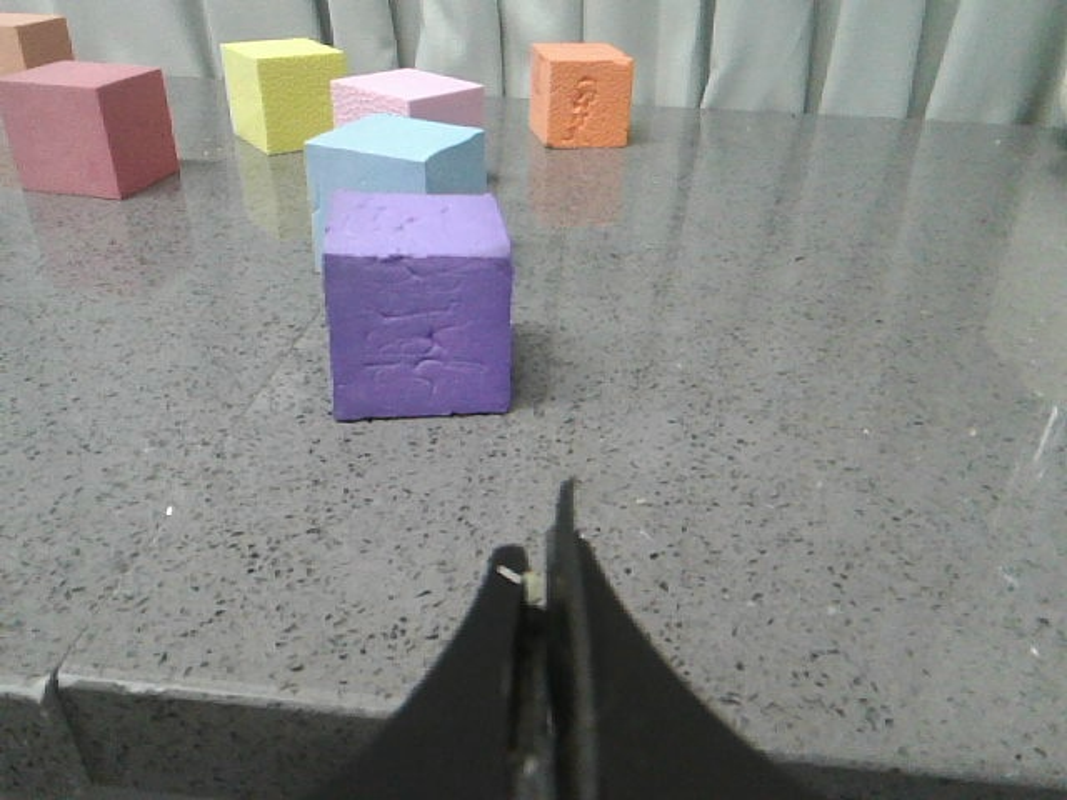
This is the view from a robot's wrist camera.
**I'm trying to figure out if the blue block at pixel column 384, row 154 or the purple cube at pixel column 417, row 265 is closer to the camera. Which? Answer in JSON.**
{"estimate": "purple cube"}

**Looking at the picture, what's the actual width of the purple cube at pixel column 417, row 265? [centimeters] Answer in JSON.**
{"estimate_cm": 5.7}

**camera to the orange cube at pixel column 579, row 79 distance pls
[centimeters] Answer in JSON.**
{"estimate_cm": 56.0}

